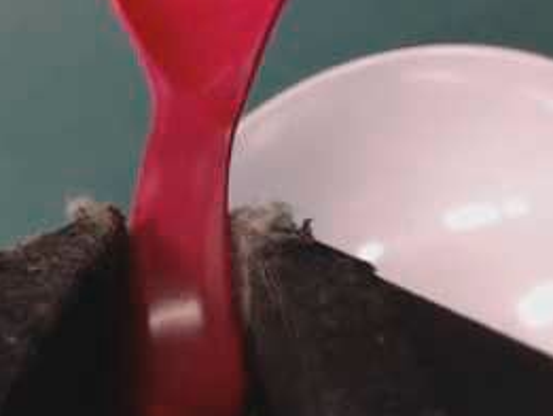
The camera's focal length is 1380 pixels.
Out of pixel (409, 323) and pixel (1, 189), which one is the farther away? -> Pixel (1, 189)
I'd like to know which is nearer the camera: pixel (462, 230) or pixel (15, 122). -> Pixel (462, 230)
What's the camera's distance to pixel (439, 323)? -> Approximately 119mm
Estimate how far pixel (15, 122) lies from pixel (429, 317) in the physical scene. -> Approximately 405mm
Depth estimate for pixel (429, 317), please. -> Approximately 121mm
What's the distance to pixel (363, 126) from the camera position? -> Approximately 400mm
